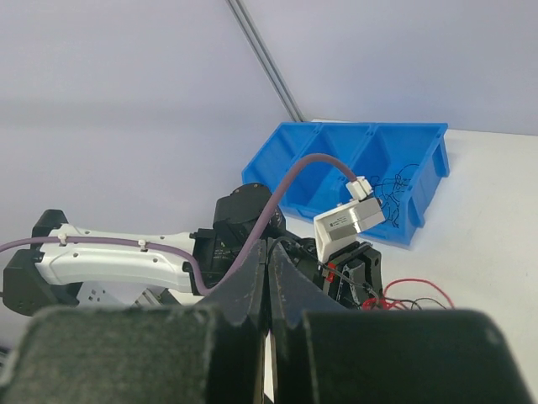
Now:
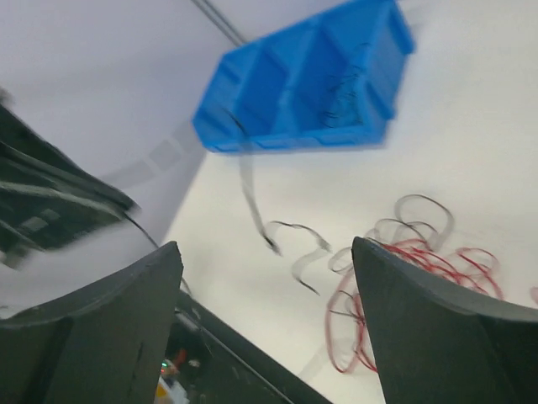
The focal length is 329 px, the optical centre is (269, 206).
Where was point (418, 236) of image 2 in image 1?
hidden
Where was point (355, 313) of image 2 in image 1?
hidden
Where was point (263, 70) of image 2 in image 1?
[316, 150]
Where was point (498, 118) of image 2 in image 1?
[507, 255]
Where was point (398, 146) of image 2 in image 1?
[421, 252]
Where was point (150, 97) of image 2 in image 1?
[210, 142]
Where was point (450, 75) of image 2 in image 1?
[474, 206]
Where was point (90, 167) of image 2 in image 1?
[143, 189]
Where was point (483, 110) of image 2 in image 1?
[497, 245]
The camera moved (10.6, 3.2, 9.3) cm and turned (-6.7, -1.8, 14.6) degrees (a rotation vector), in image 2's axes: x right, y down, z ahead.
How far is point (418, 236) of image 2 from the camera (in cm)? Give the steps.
Same point in image 1: hidden, so can't triangulate
Depth ≈ 42.7 cm
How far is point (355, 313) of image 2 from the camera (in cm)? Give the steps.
Same point in image 1: hidden, so can't triangulate
Depth ≈ 43.9 cm
